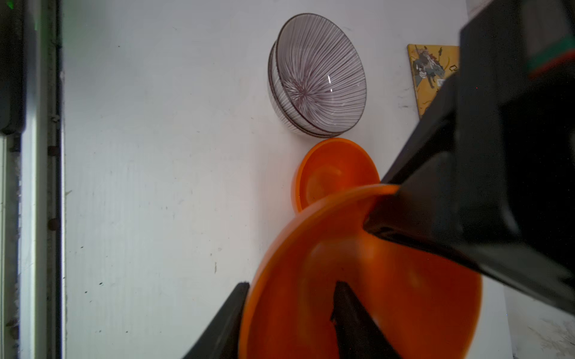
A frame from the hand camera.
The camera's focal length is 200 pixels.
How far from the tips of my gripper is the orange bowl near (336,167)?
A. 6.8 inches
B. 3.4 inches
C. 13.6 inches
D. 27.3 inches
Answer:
A
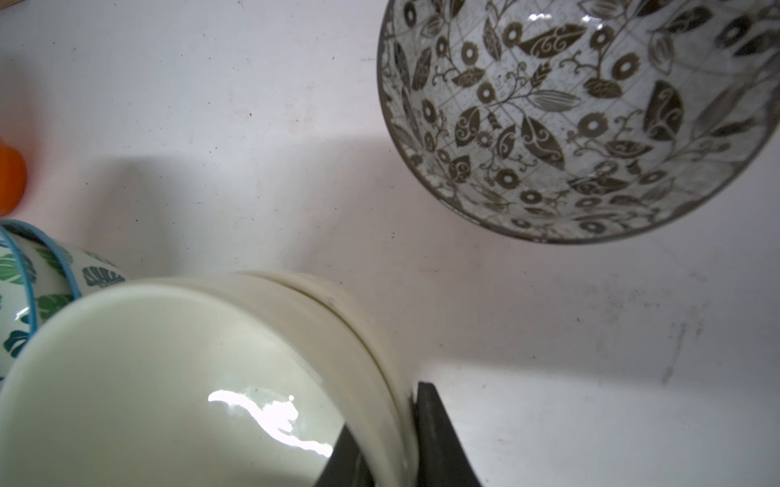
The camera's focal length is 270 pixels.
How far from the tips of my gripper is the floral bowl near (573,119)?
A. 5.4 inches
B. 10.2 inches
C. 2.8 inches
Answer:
A
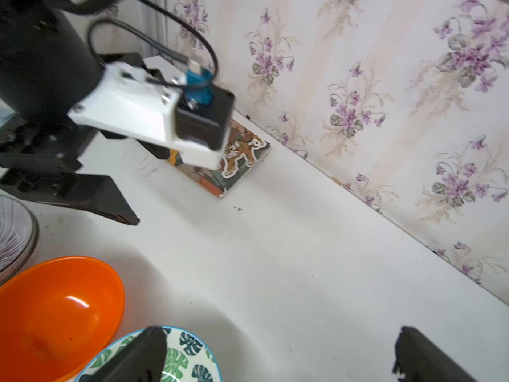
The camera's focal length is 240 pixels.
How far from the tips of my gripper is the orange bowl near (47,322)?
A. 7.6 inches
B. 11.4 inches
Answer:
B
